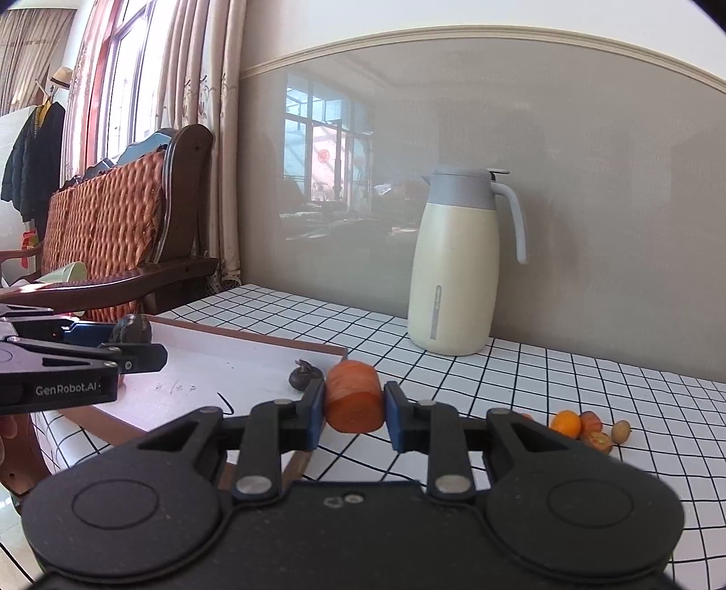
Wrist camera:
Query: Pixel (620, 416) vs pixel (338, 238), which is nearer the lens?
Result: pixel (620, 416)
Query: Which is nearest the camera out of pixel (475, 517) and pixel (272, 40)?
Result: pixel (475, 517)
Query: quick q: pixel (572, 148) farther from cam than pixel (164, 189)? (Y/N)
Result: N
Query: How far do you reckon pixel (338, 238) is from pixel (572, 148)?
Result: 48.7 cm
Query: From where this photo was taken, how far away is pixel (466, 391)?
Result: 39.8 cm
